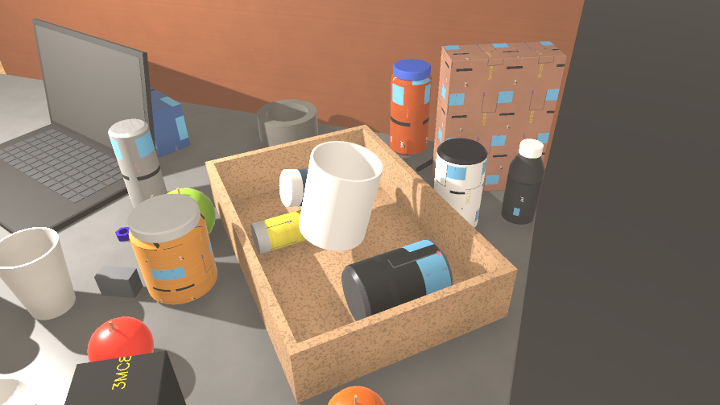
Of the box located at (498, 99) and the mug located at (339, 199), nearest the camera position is the mug.
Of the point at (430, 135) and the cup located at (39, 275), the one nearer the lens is the cup located at (39, 275).
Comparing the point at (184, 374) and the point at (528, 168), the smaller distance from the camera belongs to the point at (184, 374).
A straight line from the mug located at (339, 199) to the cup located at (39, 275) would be 341 mm long.
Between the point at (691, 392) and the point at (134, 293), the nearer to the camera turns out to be the point at (134, 293).
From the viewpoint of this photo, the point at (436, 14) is 879 mm away.
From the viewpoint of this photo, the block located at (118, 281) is 623 mm away.
